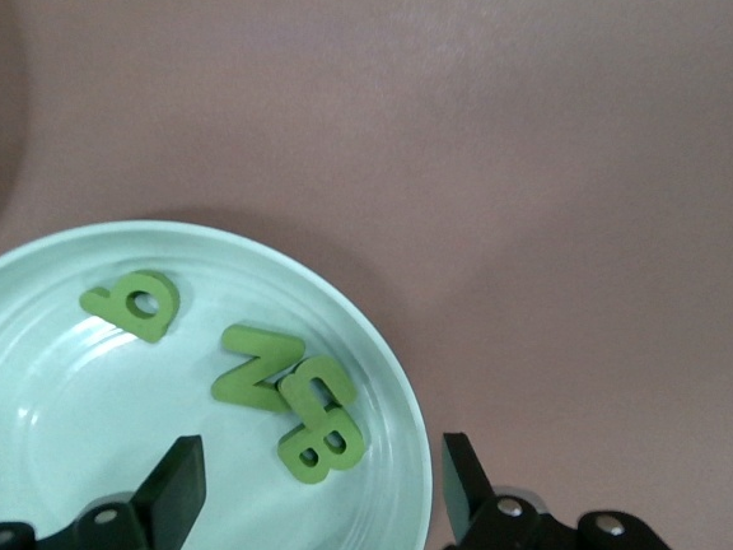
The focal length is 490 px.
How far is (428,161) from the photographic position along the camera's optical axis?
0.641 ft

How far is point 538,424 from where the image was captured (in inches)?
8.39

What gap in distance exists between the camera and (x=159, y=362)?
0.637 feet

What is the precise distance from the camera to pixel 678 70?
198 mm

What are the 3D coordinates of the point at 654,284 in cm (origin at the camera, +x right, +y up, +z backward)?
(12.2, -0.4, -20.9)

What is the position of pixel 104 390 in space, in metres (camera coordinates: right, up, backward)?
(-0.104, -0.046, -0.194)

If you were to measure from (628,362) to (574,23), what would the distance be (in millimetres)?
141

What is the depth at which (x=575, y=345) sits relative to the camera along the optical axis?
0.21 meters

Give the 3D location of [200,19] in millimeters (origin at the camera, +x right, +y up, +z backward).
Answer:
(-63, 96, -182)

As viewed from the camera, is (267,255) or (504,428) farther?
(504,428)

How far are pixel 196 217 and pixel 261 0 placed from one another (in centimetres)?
8.6

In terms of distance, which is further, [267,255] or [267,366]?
[267,366]

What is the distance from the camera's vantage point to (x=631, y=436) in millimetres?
217

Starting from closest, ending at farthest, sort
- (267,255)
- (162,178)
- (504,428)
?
(267,255), (162,178), (504,428)

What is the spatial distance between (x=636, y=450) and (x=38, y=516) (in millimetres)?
253

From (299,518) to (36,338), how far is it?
0.13 m

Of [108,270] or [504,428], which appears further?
[504,428]

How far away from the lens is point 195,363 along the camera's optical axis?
0.642ft

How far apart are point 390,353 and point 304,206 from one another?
6.7cm

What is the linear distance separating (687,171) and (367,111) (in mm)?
135

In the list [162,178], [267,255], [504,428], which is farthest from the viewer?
[504,428]

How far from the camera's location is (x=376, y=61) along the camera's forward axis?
7.43 inches

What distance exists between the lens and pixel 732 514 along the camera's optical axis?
0.23 meters
